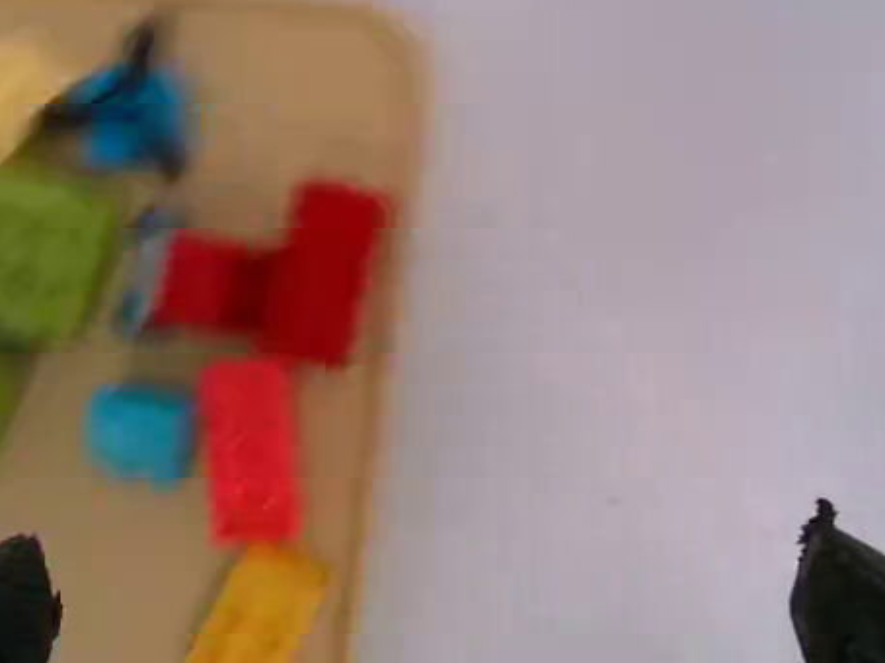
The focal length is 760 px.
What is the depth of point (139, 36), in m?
0.268
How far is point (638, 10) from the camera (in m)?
0.286
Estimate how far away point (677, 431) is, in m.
0.280
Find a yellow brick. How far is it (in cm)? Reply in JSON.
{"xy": [252, 632], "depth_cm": 26.2}
